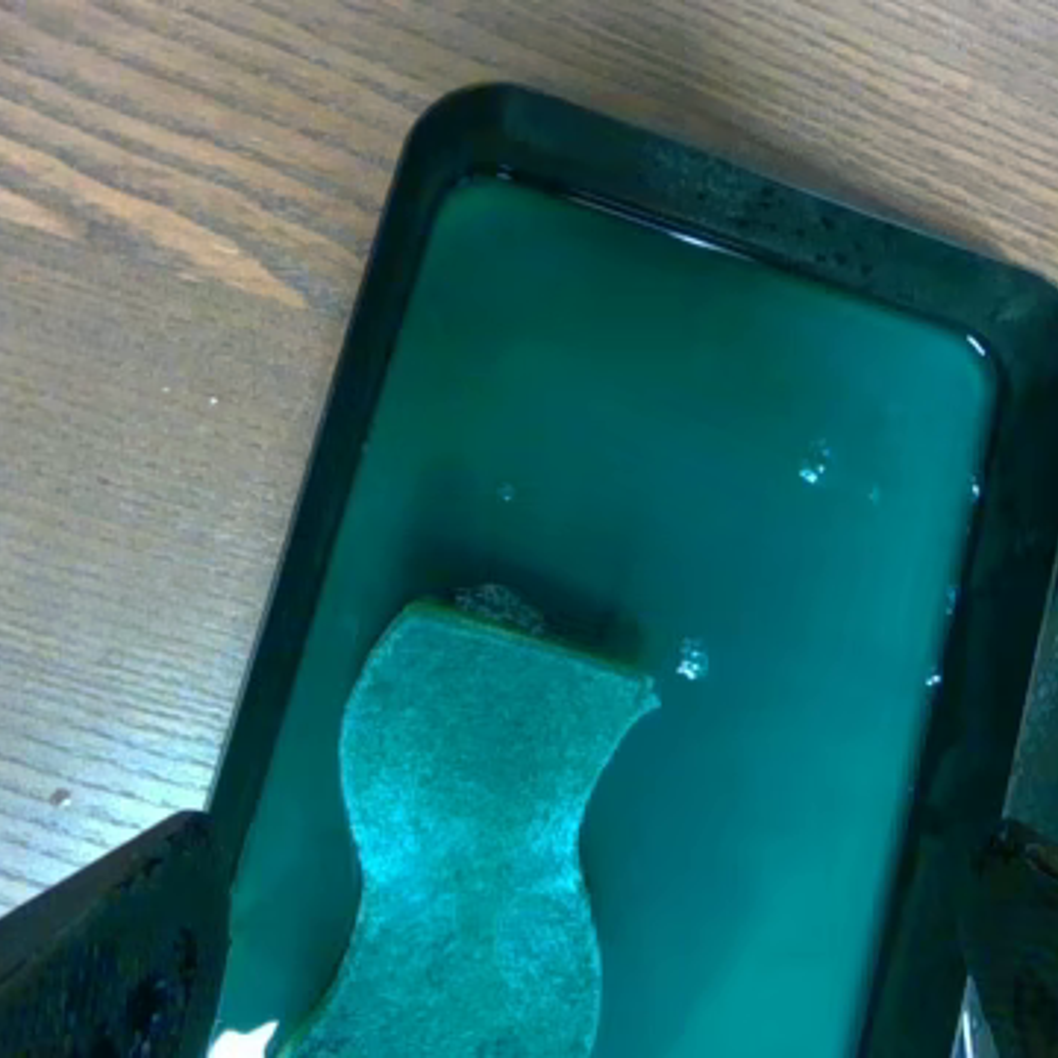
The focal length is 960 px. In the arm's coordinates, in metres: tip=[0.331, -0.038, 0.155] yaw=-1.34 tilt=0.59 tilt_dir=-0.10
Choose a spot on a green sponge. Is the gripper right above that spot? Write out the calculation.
Green sponge: at (489, 718)
Spot straight below the gripper: (472, 726)
Offset right in the image ≈ 0.005 m
Offset up in the image ≈ 0.002 m
Image right, in the arm's axes = (cos(yaw), sin(yaw)) = (cos(-1.34), sin(-1.34)) = (0.229, -0.973)
Image up, in the arm's axes = (-sin(yaw), cos(yaw)) = (0.973, 0.229)
Move = offset right · image right + offset up · image up = 0.005 · (0.229, -0.973) + 0.002 · (0.973, 0.229) = (0.003, -0.004) m
Goal = tip + move = (0.331, -0.038) + (0.003, -0.004) = (0.334, -0.042) m
Length of the move = √(0.003² + (-0.004)²) = 0.005 m
Lined up (within 0.02 m)? 0.005 < 0.02, so yes
